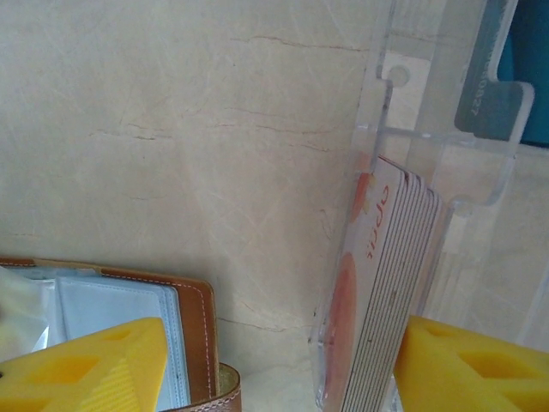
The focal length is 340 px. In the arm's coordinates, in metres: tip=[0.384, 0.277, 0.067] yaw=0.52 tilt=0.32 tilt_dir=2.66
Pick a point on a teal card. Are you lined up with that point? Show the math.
Teal card: pixel (525, 77)
Going straight down, the gripper lands at: (296, 267)
Offset right in the image ~ 0.072 m
Offset up in the image ~ 0.070 m
Image right, in the arm's axes = (cos(yaw), sin(yaw)) = (cos(0.52), sin(0.52)) = (0.868, 0.497)
Image up, in the arm's axes = (-sin(yaw), cos(yaw)) = (-0.497, 0.868)
Move = offset right * image right + offset up * image up = 0.072 * (0.868, 0.497) + 0.070 * (-0.497, 0.868) = (0.028, 0.097) m
Goal = tip + move = (0.384, 0.277) + (0.028, 0.097) = (0.412, 0.374) m
Distance to move = sqrt(0.028**2 + 0.097**2) = 0.101 m
Lined up (within 0.02 m)? 0.101 >= 0.02, so no
